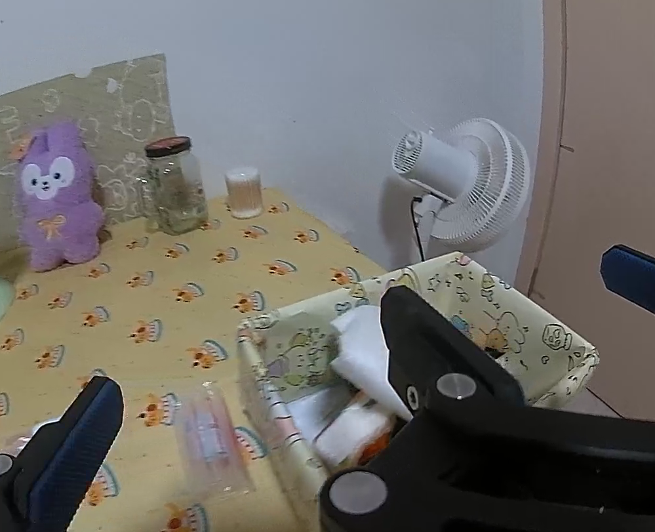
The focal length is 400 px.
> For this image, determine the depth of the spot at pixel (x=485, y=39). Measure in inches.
Close to 35.1 inches.
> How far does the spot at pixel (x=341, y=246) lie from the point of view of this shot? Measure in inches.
The camera is 21.6 inches from the spot at pixel (x=341, y=246).
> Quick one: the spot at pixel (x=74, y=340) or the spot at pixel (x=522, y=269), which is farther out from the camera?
The spot at pixel (x=522, y=269), by depth.
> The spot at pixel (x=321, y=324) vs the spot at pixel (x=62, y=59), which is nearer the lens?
The spot at pixel (x=321, y=324) is in front.
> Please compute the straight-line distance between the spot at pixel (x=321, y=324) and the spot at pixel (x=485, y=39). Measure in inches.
~38.6 inches
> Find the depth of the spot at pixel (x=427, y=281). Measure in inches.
Somewhere near 12.5 inches.
